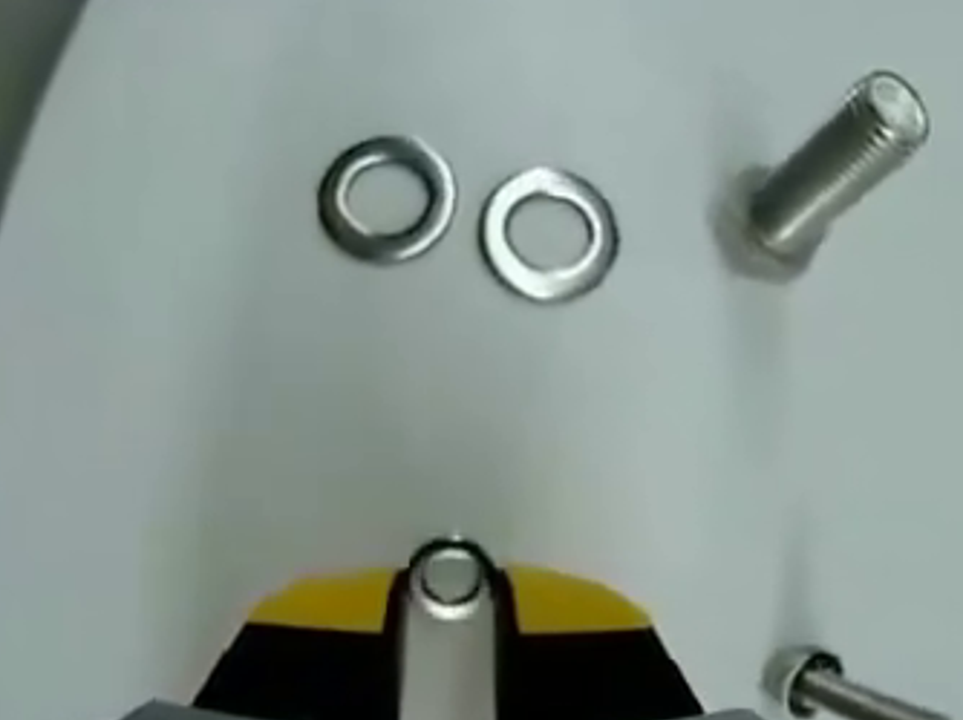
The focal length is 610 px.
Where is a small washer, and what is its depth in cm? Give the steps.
Position in the image: (540, 283)
Edge pixels: (482, 234), (615, 234)
Size in pixels = 615 - 482 = 133 px
Real size ≈ 3.4 cm
Distance from the camera = focal length · real size / size in pixels = 610 · 3.4 / 133 = 15.6 cm
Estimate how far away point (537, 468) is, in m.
0.133
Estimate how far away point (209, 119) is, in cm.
16.2
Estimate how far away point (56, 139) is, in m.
0.163
